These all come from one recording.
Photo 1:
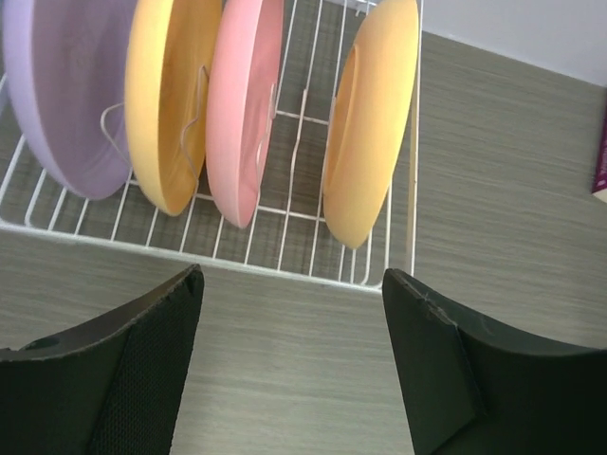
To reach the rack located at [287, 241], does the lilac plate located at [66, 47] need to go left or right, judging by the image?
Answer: right
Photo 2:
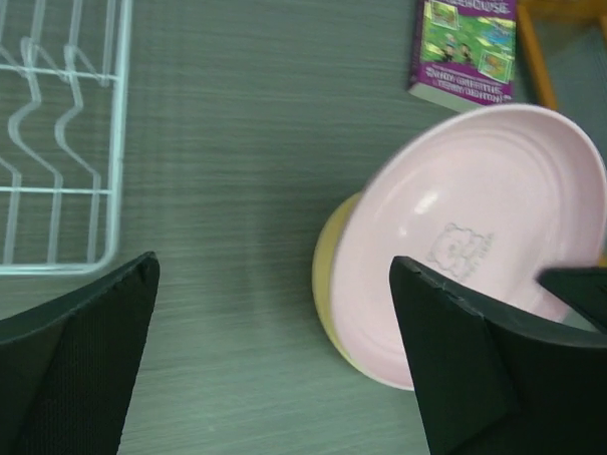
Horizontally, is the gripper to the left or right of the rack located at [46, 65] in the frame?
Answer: right
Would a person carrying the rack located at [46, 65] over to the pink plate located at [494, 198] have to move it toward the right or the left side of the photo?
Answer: right
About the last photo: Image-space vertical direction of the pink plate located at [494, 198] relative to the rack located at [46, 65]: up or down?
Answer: down
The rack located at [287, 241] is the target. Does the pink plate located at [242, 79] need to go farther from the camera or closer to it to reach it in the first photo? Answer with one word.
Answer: farther
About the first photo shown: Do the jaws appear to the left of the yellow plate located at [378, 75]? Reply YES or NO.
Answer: YES
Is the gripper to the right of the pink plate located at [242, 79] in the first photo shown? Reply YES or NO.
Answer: YES
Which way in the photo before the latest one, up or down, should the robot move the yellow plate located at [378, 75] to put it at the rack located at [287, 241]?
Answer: down
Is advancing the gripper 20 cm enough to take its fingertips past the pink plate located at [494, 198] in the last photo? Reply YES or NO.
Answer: YES
